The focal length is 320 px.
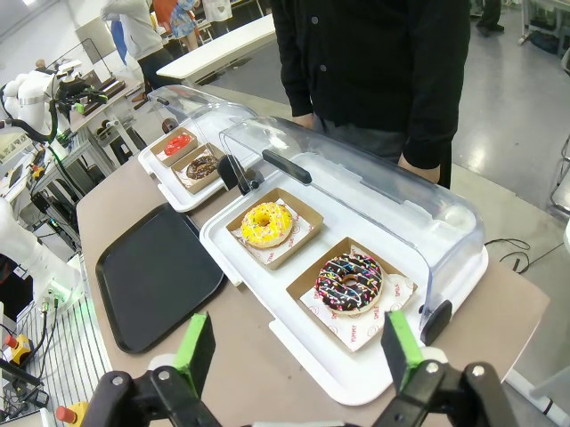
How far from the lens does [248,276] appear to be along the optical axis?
0.54 m

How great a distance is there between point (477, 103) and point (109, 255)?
2.07 metres

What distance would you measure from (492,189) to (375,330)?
122.7 centimetres

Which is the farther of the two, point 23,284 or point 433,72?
point 23,284

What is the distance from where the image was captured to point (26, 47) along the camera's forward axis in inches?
127.31

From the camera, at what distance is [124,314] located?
0.60 m

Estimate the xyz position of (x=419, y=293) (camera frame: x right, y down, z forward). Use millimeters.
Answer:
(187, 93, 402)

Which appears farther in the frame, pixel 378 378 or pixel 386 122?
pixel 386 122

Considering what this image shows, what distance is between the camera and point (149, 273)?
671mm

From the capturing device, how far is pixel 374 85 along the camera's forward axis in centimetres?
53.0

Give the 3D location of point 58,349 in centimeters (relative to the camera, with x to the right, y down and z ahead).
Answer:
(-62.9, 35.6, 72.2)

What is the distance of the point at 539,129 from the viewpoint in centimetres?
132.0

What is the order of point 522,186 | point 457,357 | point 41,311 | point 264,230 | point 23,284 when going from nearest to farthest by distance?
point 457,357, point 264,230, point 41,311, point 522,186, point 23,284

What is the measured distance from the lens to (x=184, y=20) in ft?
9.17

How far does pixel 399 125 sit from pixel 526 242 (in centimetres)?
90.4

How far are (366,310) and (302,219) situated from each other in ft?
0.68

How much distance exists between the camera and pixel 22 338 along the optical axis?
29.79 inches

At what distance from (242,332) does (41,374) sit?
0.71 meters

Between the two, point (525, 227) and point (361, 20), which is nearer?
point (361, 20)

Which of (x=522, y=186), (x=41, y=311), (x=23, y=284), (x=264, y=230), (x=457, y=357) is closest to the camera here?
(x=457, y=357)

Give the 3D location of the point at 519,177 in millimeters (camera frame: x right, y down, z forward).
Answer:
(1123, -217, 1224)

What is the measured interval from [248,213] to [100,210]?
63.0 centimetres

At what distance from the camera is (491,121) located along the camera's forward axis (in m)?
1.52
